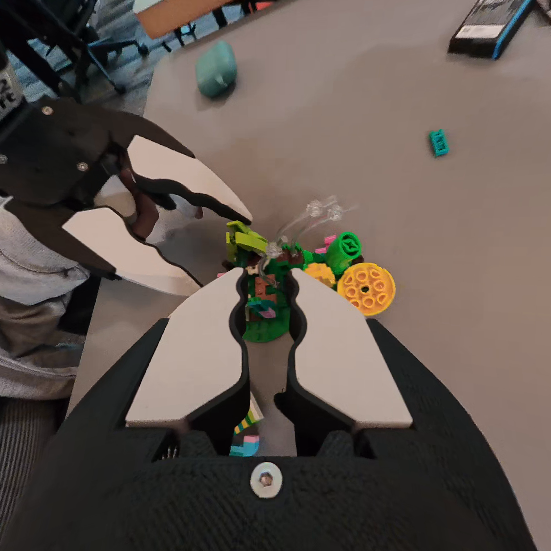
Input: Is the model located at (264, 316) more than 100 mm from where the picture was taken? (Y/N)
Output: Y
Input: The green case located at (216, 67) or point (520, 393), which one's closer?
Output: That would be point (520, 393).
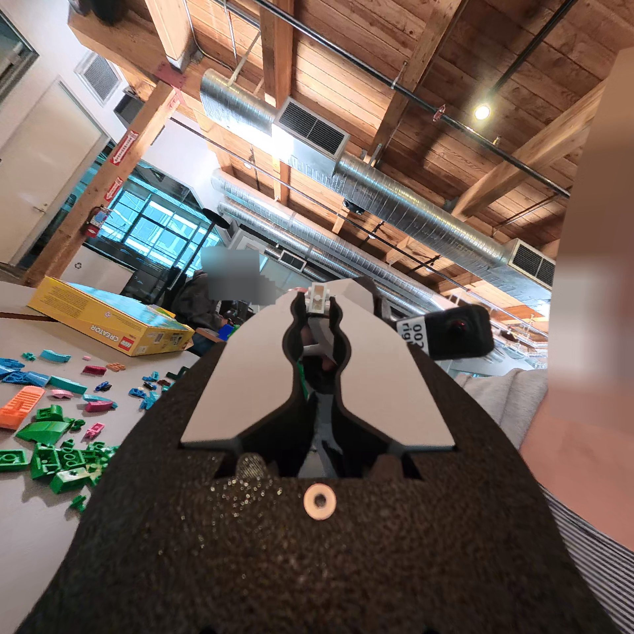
Input: Is the yellow box located at (110, 322) more than 200 mm from where the picture was taken? (Y/N)
Output: Y
Input: Point (523, 41) or the small white brick located at (317, 299), which one's closer?
Output: That would be the small white brick located at (317, 299).
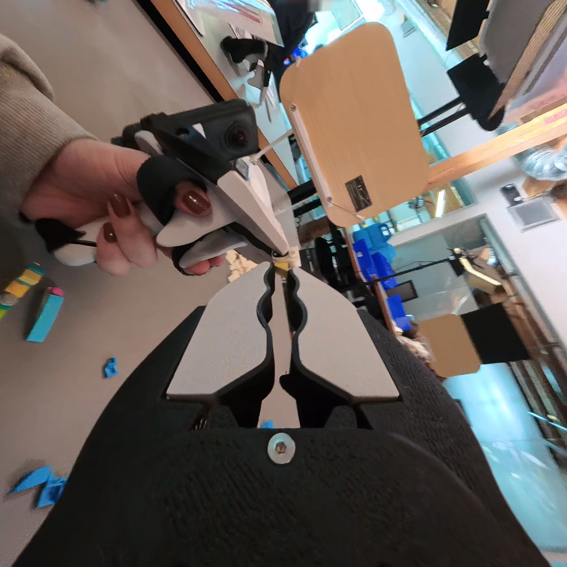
Input: Is the teal block located at (46, 316) more than 100 mm from where the picture was taken? (Y/N)
Output: Y
Input: The wooden chair located at (353, 123) or the white brick located at (294, 255), which one's closer?
Output: That would be the white brick.
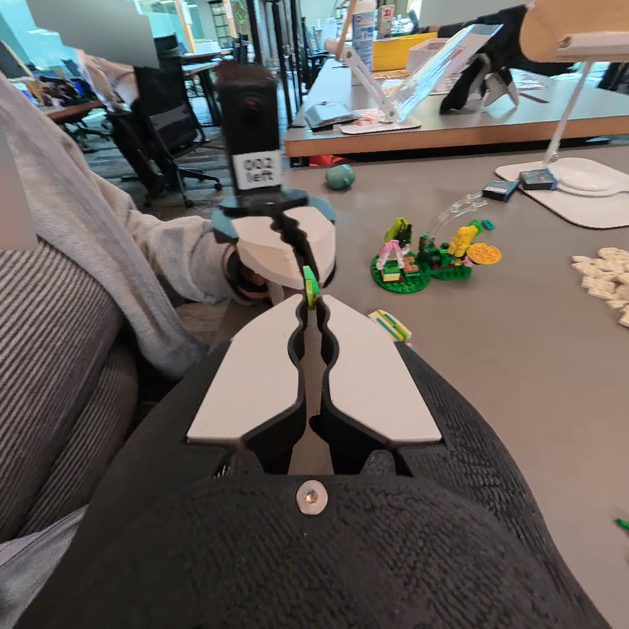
Input: Is the green brick model located at (425, 262) more than 490 mm from where the picture was taken? (Y/N)
Output: N
Input: Point (196, 234) or point (621, 471), which one's closer?
Output: That would be point (621, 471).
